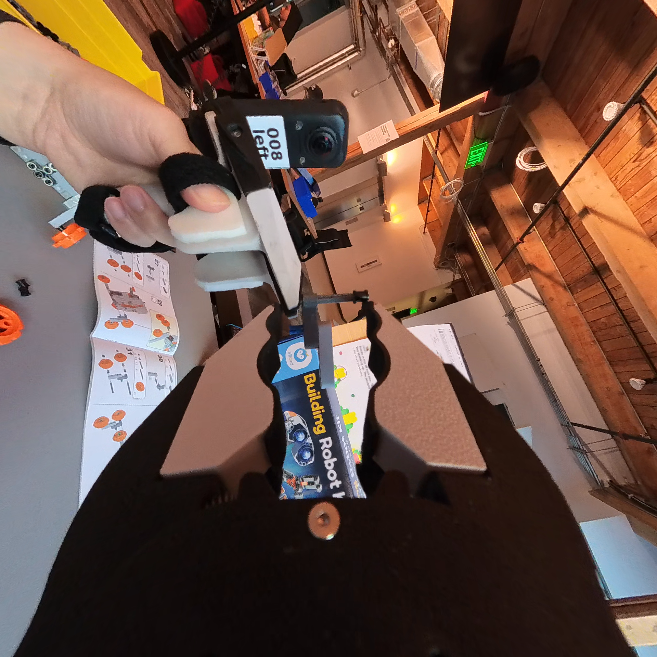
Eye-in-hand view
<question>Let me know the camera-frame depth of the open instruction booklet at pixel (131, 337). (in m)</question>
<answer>0.4 m</answer>
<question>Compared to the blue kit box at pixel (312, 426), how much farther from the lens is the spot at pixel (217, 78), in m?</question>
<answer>2.5 m</answer>
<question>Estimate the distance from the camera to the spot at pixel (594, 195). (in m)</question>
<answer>2.6 m</answer>
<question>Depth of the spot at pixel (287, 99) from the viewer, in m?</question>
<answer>0.2 m</answer>
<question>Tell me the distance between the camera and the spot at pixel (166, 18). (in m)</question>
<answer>2.8 m</answer>
